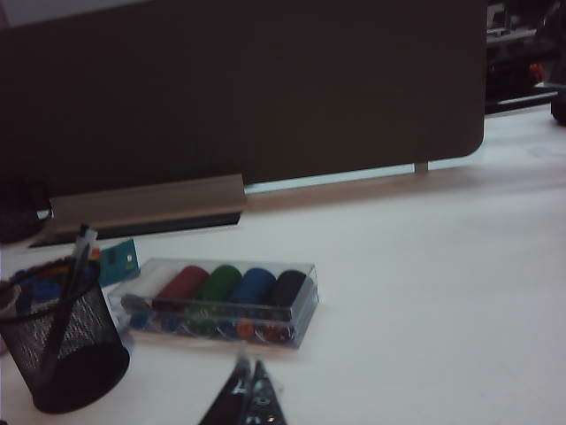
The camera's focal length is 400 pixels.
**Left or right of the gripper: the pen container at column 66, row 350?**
For the pen container at column 66, row 350, it's left.

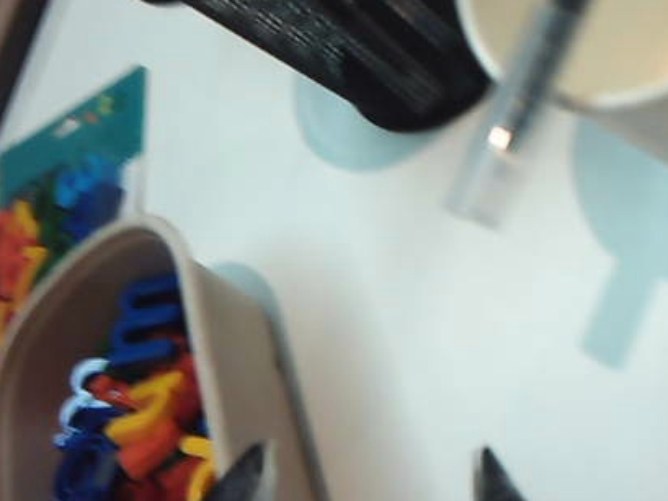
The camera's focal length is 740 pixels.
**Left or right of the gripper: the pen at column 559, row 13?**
For the pen at column 559, row 13, it's right.

